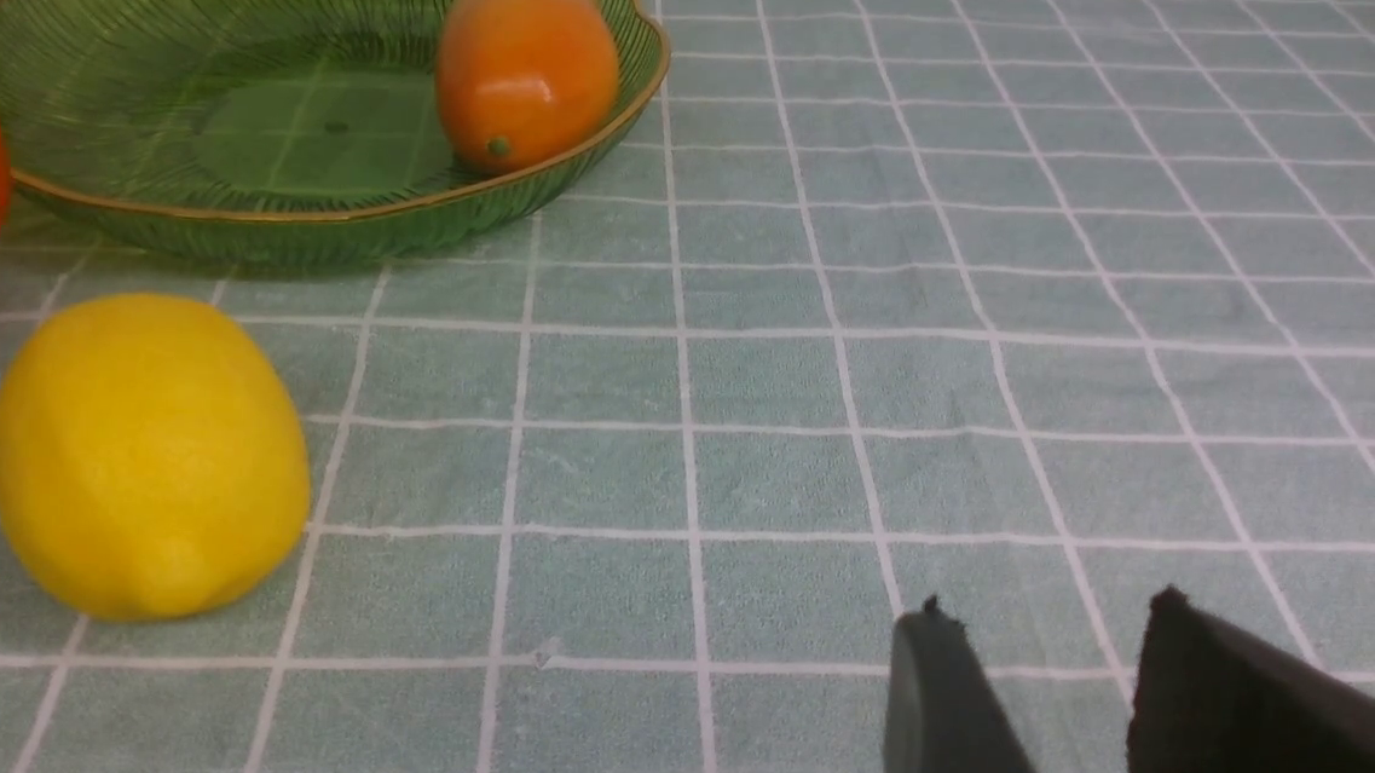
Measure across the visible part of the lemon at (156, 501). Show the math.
Actual span ≈ 7.6 cm
Opposite edges: (106, 298), (185, 616)
Apparent span = √((185 - 106)² + (616 - 298)²) = 328 px
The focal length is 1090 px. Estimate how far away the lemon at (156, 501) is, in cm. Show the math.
Depth = focal length × actual span / apparent span = 1090 × 7.6 / 328 = 25.3 cm
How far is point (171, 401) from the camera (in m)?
0.236
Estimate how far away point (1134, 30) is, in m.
0.522
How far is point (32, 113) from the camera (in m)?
0.397
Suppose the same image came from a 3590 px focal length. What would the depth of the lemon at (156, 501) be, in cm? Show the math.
Depth = focal length × actual span / apparent span = 3590 × 7.6 / 328 = 83.2 cm
